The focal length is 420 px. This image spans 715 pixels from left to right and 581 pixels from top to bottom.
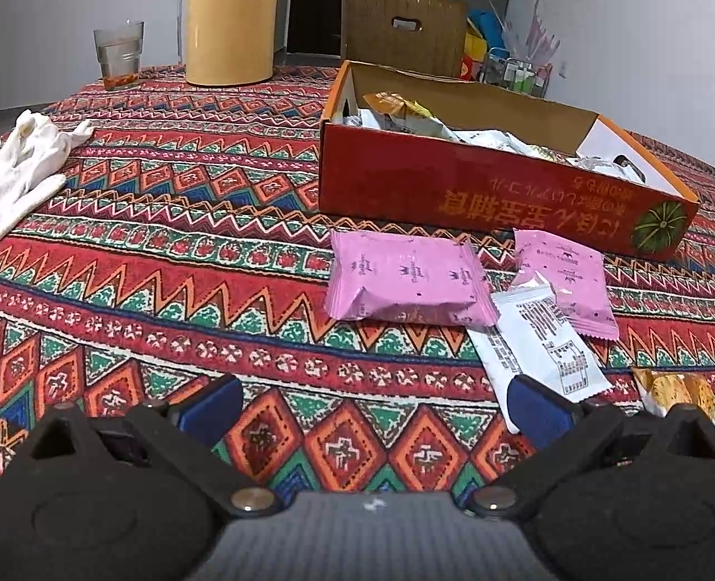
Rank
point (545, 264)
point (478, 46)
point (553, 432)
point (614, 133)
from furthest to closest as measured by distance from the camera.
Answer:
1. point (478, 46)
2. point (614, 133)
3. point (545, 264)
4. point (553, 432)

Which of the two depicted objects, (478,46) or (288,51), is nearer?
(478,46)

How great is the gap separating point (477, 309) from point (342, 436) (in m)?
0.097

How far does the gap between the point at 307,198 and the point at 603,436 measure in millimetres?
274

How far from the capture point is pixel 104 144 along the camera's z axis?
0.360m

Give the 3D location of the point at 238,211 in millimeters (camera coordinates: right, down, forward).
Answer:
(-86, -57, 289)

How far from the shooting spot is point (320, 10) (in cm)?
388.7

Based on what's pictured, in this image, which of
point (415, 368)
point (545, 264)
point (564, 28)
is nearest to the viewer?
point (415, 368)

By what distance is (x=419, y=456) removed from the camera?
0.166 m

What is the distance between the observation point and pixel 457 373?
0.663 feet

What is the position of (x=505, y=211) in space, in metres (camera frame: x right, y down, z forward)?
(0.107, -0.057, 0.285)

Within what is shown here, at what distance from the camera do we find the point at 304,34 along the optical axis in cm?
405.6

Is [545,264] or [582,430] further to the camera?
[545,264]

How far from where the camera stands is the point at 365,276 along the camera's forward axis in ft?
0.717

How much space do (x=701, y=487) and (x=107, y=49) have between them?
735mm

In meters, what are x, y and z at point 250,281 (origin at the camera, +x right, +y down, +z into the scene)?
(-0.062, -0.005, 0.235)

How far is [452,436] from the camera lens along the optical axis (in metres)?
0.174

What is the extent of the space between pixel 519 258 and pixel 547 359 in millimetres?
91

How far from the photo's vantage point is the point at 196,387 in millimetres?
177

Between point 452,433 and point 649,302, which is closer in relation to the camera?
point 452,433

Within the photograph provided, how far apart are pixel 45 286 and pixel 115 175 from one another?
0.149m

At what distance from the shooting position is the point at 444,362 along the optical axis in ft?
0.676

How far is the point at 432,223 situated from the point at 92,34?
3.236 metres
